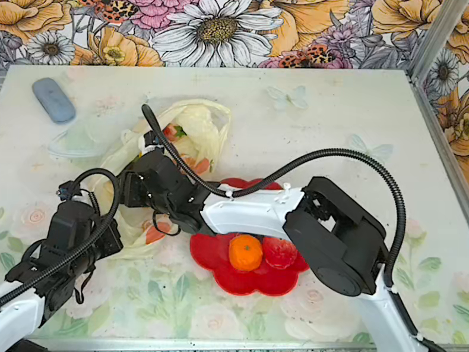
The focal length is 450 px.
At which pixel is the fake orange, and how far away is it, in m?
(246, 253), 0.866 m
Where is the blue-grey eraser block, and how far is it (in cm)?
(47, 91), 115.6 cm
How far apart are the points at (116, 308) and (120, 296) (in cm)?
2.4
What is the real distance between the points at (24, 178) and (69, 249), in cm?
41.8
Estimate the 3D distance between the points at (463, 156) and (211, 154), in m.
0.620
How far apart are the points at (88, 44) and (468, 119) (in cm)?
96.0
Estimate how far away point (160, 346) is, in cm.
82.3
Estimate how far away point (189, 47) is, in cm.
122.3
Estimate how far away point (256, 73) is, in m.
1.251
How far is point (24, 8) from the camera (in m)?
1.123
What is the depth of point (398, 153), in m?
1.079
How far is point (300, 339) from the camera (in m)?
0.814
